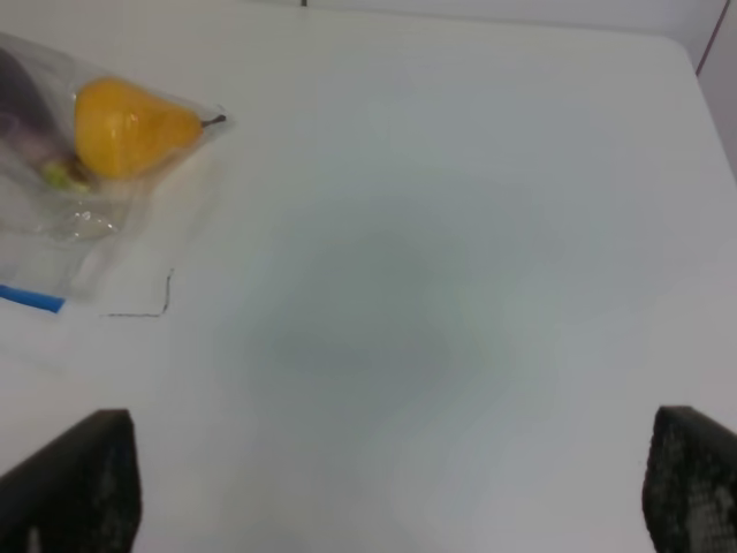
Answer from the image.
1. is the yellow pear-shaped fruit left of the jaws
(Y/N)
Y
2. Along the line the hand is pointing, how far ahead of the fingertips does the yellow pear-shaped fruit lie, in mm? Roughly is fine. Just the number.
415
